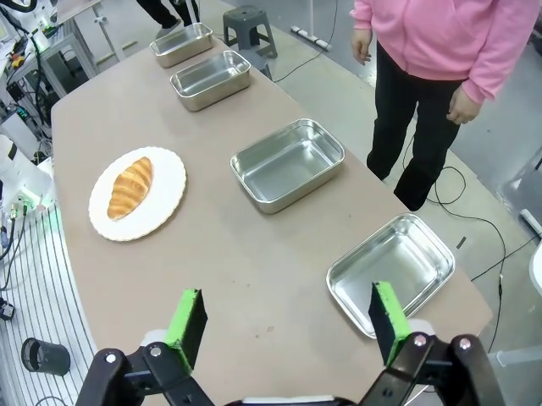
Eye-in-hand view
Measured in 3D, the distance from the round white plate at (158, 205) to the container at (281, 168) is 24.6 centimetres.
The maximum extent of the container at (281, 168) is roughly 18.9 centimetres.
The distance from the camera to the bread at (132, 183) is 55.3 centimetres.
